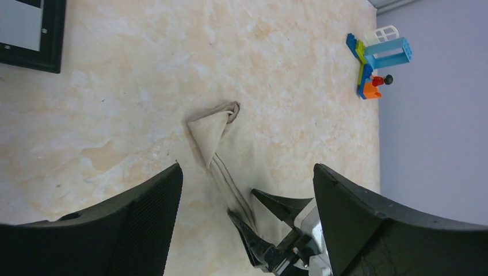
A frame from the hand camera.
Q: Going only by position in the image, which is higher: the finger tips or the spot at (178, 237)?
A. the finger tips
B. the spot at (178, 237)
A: A
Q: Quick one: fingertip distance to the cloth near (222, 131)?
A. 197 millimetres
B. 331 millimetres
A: A
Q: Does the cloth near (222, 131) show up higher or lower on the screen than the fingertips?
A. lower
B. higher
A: B
